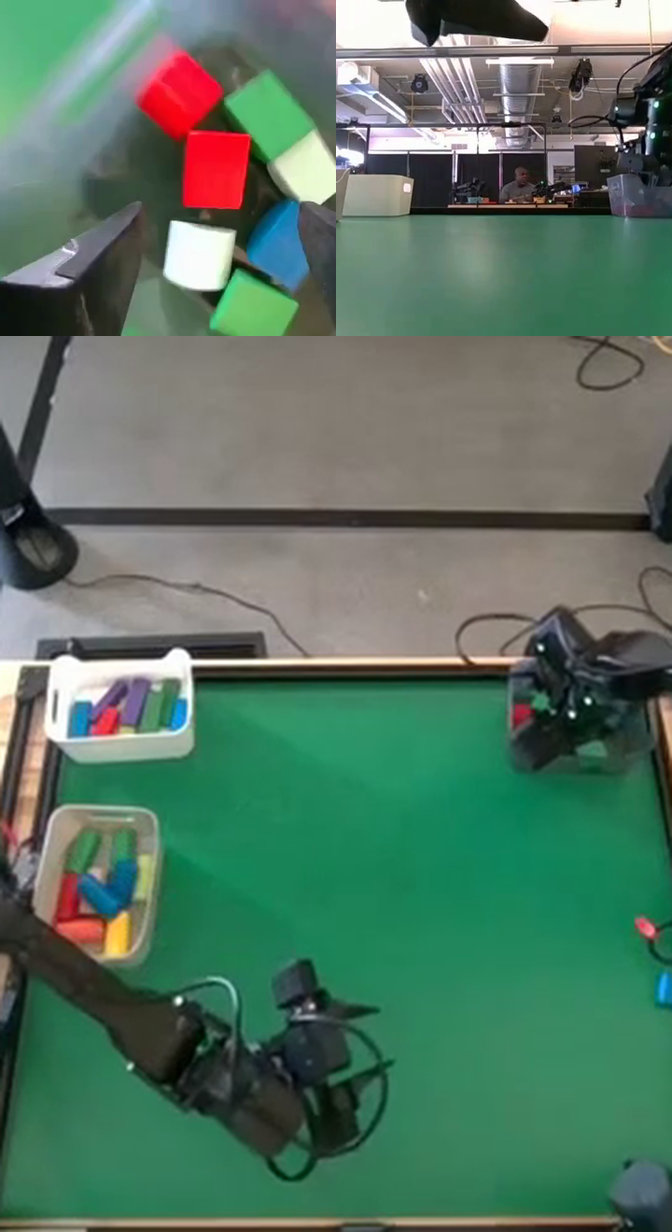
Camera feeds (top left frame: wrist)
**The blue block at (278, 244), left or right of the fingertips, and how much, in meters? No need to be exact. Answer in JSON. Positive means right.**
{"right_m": 0.03}

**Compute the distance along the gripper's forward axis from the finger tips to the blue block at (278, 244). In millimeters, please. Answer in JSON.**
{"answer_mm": 34}

